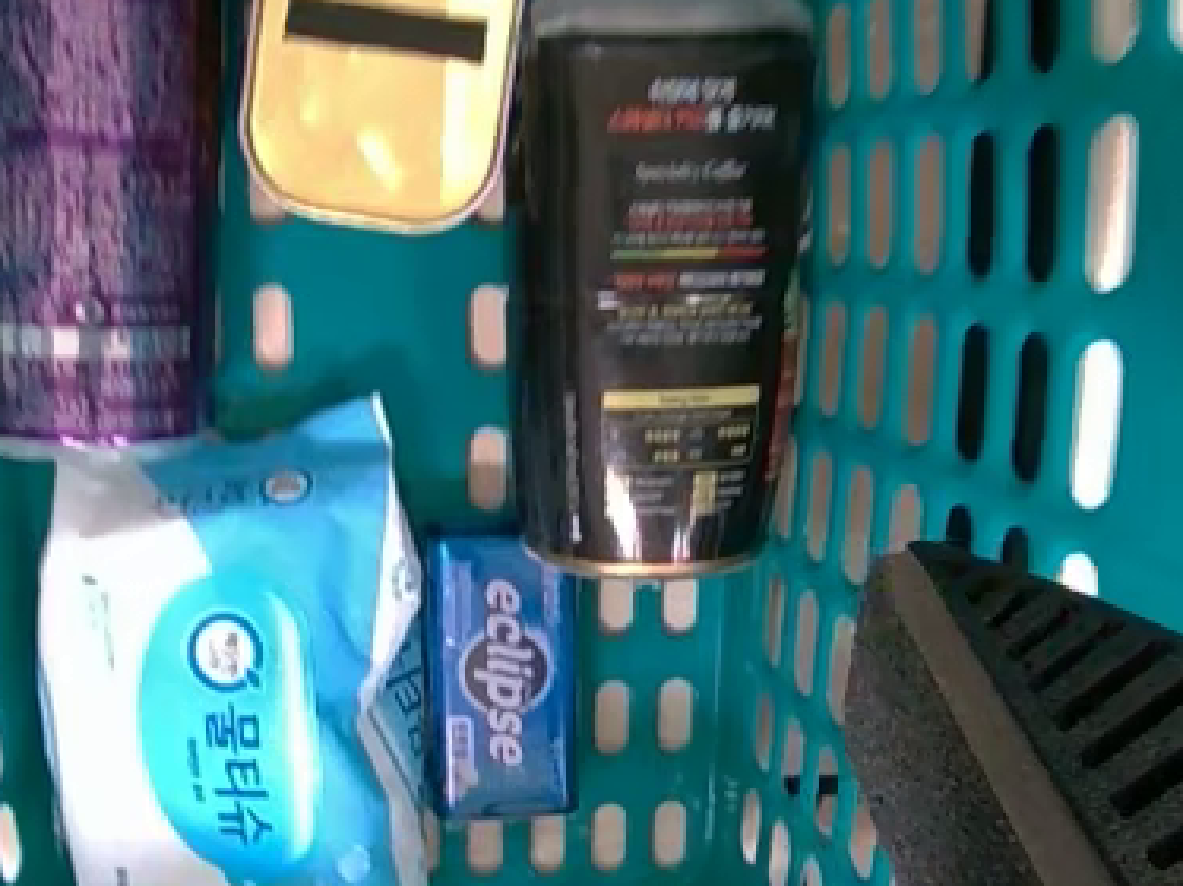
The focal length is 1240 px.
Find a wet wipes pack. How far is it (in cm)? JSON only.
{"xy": [226, 583], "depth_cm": 29.2}
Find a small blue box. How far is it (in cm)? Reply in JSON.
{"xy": [501, 609], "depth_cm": 31.6}
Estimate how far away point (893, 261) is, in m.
0.249
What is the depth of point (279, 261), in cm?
31.7
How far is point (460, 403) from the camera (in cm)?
32.7
